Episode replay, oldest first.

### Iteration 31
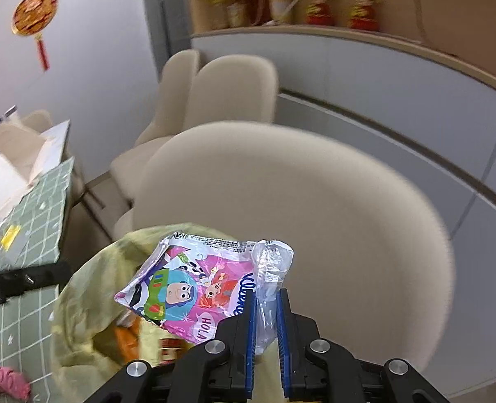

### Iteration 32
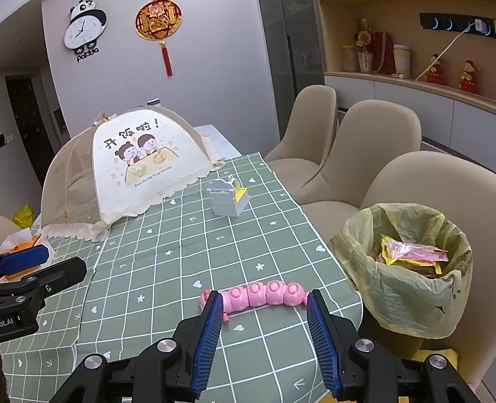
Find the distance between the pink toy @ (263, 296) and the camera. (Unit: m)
0.303 metres
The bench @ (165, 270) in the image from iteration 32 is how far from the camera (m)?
0.404 metres
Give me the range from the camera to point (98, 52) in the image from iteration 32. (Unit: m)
1.537 metres
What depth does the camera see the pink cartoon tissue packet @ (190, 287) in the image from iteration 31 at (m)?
0.141 metres
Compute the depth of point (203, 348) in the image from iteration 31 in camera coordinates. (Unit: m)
0.071 metres
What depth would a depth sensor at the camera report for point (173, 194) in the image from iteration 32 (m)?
0.647 metres
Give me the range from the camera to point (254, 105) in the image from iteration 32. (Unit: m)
2.144 metres
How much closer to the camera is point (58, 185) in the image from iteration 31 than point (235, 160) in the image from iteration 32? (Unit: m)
0.316 metres
